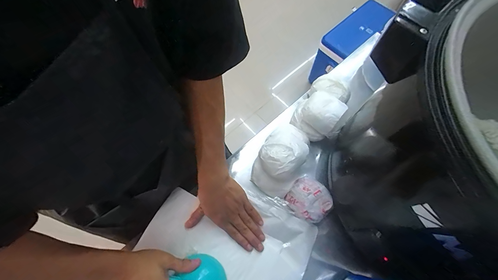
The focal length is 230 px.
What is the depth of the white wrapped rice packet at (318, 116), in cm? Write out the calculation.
Edges: (339, 100), (309, 140)
True size ≈ 11.0 cm
Apparent size = √((339 - 309)² + (140 - 100)²) = 50 px
Depth = focal length · true size / apparent size = 230 · 11.0 / 50 = 50.6 cm
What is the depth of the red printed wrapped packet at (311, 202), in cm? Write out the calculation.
Edges: (291, 187), (327, 213)
True size ≈ 8.6 cm
Apparent size = √((327 - 291)² + (213 - 187)²) = 44 px
Depth = focal length · true size / apparent size = 230 · 8.6 / 44 = 45.0 cm
